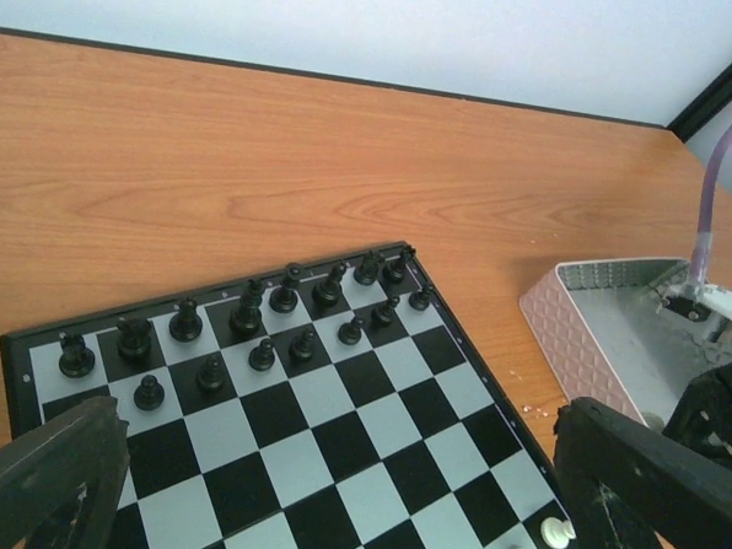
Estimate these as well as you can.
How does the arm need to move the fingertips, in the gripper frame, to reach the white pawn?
right: 0.124 m, then down: 0.184 m, then forward: 0.110 m

